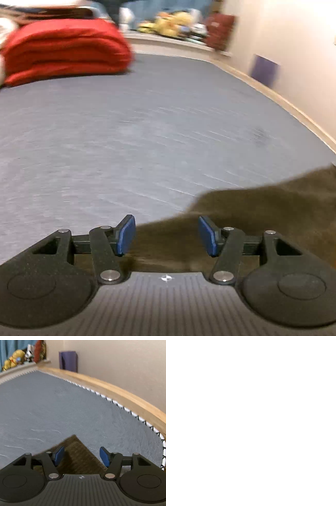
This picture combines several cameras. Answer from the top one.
Distance (the grey-blue mattress at (x=147, y=128), the folded red blanket at (x=67, y=49)): 51.7 centimeters
d(pixel (x=153, y=218), pixel (x=130, y=21)): 141.5 centimeters
spatial distance pixel (x=78, y=108) to pixel (x=266, y=68): 139.6 centimeters
point-to-point distance pixel (x=285, y=84)–pixel (x=123, y=116): 142.4 centimeters
